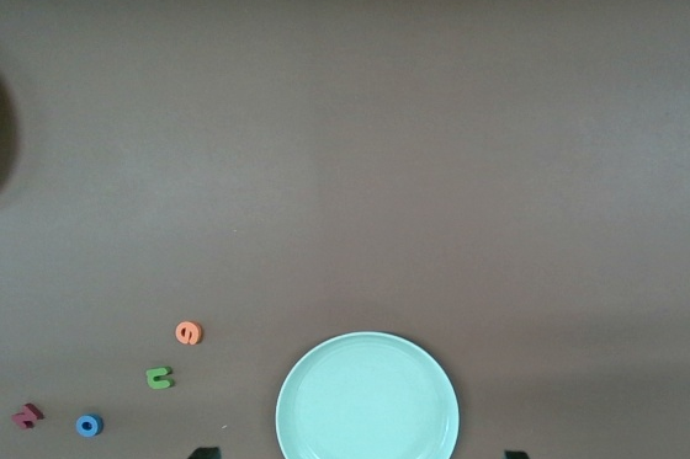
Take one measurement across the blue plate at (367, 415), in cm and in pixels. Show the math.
True span ≈ 19.7 cm
Opposite edges: (276, 419), (458, 419)
Apparent span = 458 - 276 = 182 px
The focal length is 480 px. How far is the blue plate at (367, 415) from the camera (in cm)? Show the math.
Depth = focal length · true span / apparent span = 480 · 19.7 / 182 = 52.0 cm
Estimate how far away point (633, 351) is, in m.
0.529
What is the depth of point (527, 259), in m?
0.518
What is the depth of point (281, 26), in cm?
49.2
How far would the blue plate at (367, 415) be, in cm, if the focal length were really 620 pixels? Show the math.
Depth = focal length · true span / apparent span = 620 · 19.7 / 182 = 67.1 cm
